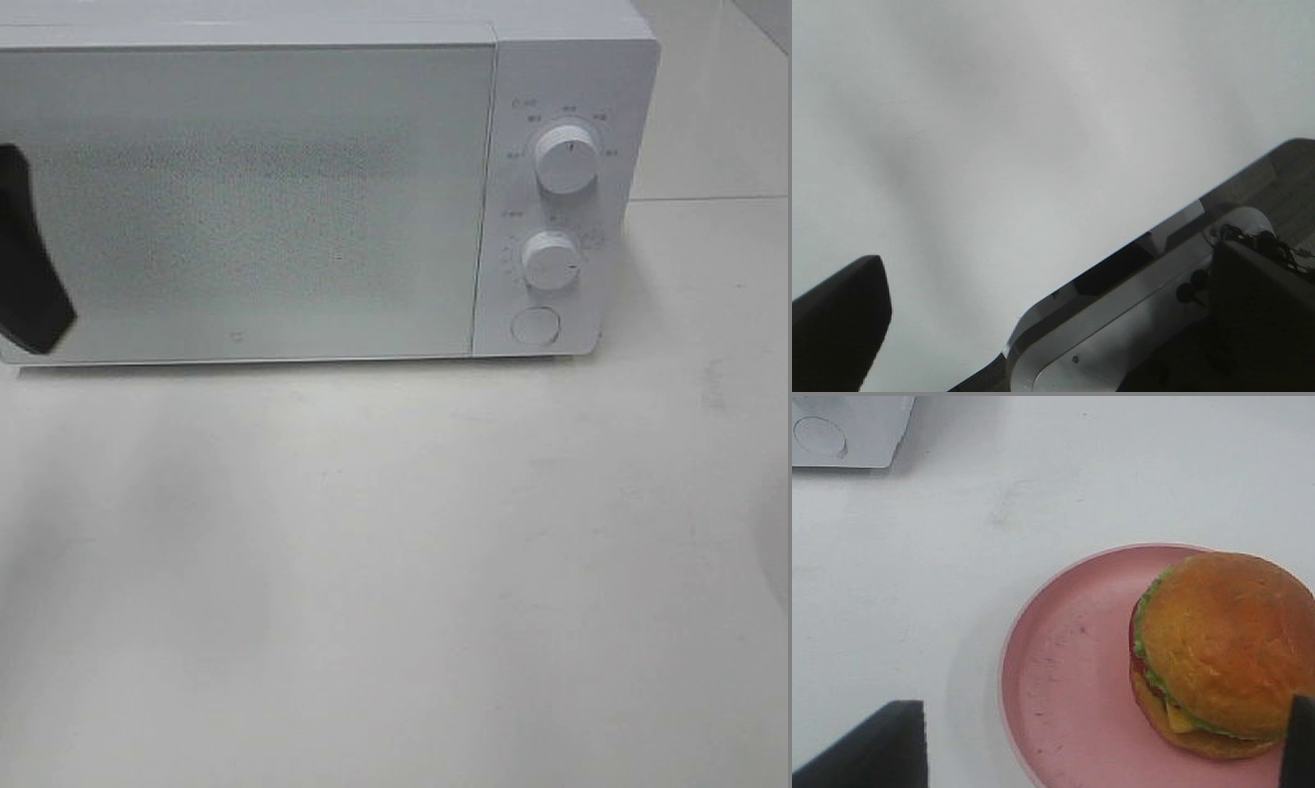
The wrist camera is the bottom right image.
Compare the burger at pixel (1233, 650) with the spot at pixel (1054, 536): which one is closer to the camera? Measured from the camera, the closer of the burger at pixel (1233, 650) and the spot at pixel (1054, 536) is the burger at pixel (1233, 650).
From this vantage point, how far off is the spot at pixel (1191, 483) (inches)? From the lens, the spot at pixel (1191, 483) is about 19 inches away.
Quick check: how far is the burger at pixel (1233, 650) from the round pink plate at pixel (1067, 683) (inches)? A straight line from the burger at pixel (1233, 650) to the round pink plate at pixel (1067, 683) would be 4 inches long.
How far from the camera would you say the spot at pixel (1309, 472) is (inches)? In camera coordinates, the spot at pixel (1309, 472) has a depth of 19 inches.
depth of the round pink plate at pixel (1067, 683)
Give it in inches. Along the camera's viewing axis, the round pink plate at pixel (1067, 683) is 14 inches out.
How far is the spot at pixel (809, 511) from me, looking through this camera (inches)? The spot at pixel (809, 511) lies at roughly 19 inches from the camera.
